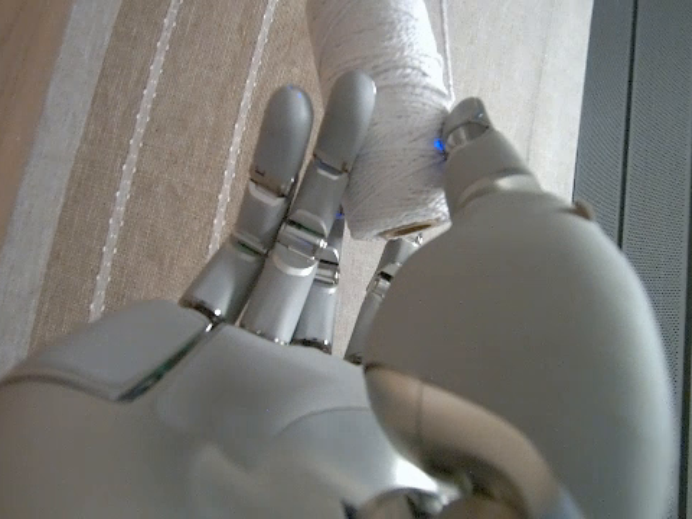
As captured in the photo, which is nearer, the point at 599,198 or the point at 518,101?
the point at 518,101

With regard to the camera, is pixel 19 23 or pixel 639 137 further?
pixel 639 137

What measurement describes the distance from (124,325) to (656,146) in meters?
1.399

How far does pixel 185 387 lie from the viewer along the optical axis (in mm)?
58

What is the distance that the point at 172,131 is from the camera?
0.378 m

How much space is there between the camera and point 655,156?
1.009 metres

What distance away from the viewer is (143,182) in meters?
0.362

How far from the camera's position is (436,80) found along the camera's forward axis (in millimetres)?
115

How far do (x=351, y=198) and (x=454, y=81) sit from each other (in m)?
0.506

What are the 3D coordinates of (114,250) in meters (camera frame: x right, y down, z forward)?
(-0.259, -0.009, 0.346)

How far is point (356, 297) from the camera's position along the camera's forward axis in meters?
0.445

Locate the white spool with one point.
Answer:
[375, 101]

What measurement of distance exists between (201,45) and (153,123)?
0.112 meters

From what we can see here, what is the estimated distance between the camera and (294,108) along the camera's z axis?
96 millimetres

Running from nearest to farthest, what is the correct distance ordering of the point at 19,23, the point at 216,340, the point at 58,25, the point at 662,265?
1. the point at 216,340
2. the point at 19,23
3. the point at 58,25
4. the point at 662,265

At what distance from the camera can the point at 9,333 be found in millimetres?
307

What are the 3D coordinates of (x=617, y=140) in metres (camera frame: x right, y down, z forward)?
(0.876, -0.354, 1.083)

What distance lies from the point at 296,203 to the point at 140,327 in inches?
2.25
